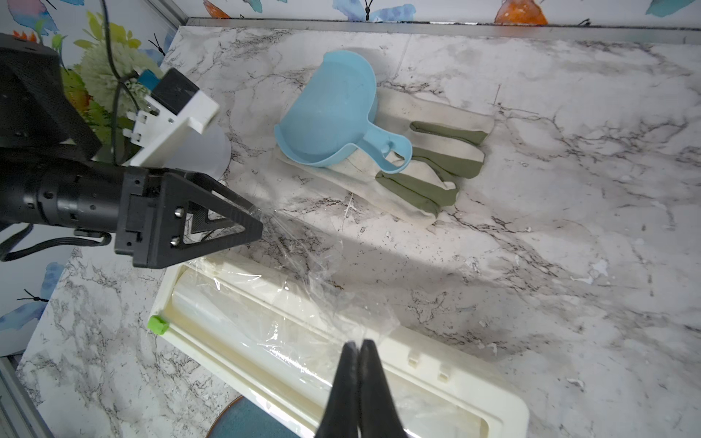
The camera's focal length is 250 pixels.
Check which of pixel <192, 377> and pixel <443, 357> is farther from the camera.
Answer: pixel <192, 377>
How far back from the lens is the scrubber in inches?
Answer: not in view
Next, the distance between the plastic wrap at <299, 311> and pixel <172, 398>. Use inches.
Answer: 10.6
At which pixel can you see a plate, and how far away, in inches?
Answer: <242, 421>, 10.2 in
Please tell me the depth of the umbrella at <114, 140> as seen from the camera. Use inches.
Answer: no umbrella in this image
